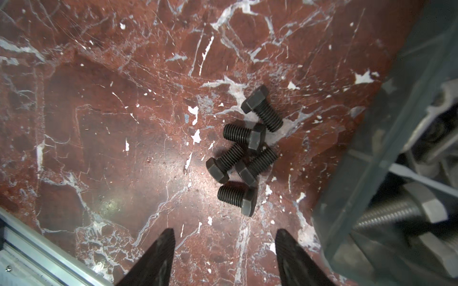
To point right at the screw at (242, 135), I need to shift 1.4 cm right and 3.4 cm up.
The along-axis distance from the fingertips to the screw at (242, 135) works out to 5.9 cm.
Relative to the jaws and in their own frame, the black bolt at (255, 103) is 2.2 cm right, 5.9 cm up and 5.7 cm forward.
